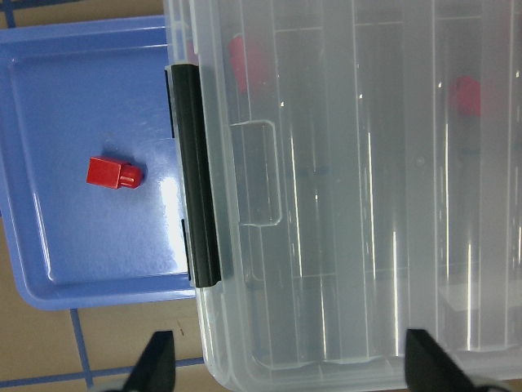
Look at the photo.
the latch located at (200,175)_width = 23 millimetres.
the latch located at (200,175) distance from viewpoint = 298 millimetres.
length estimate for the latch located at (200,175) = 175 millimetres.
